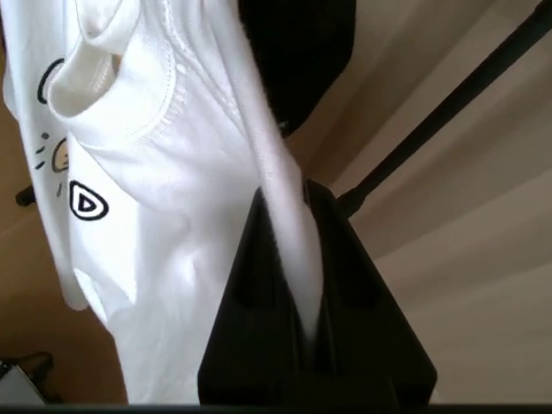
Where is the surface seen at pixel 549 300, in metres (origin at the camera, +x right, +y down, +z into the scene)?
(0.554, 0.190, 0.757)

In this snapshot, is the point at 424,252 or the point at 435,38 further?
the point at 424,252

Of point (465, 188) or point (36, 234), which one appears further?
point (36, 234)

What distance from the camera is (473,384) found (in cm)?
113.0

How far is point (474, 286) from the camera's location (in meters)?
0.86

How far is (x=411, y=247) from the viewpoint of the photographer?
0.91 m

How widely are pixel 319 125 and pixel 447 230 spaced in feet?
1.20

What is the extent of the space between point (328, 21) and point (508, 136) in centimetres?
34.4

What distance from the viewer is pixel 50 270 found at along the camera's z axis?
108.0cm

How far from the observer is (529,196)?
0.64 m

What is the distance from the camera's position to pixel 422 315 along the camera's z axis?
1057mm

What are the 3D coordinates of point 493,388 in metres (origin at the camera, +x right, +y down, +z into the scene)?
(0.626, 0.521, 1.068)

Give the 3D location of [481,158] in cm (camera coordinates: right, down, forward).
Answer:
(35.9, -8.6, 65.4)

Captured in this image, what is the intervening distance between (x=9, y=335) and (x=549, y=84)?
131.7 centimetres

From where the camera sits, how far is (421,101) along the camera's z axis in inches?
25.90

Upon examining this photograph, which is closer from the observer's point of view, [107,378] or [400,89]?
[400,89]

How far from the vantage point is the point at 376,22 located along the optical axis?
2.002 feet

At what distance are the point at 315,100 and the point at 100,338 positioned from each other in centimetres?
89.8

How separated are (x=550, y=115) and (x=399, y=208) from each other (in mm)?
365

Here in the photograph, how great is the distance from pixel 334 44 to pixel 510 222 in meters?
0.46

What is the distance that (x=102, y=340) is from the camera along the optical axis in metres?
1.06
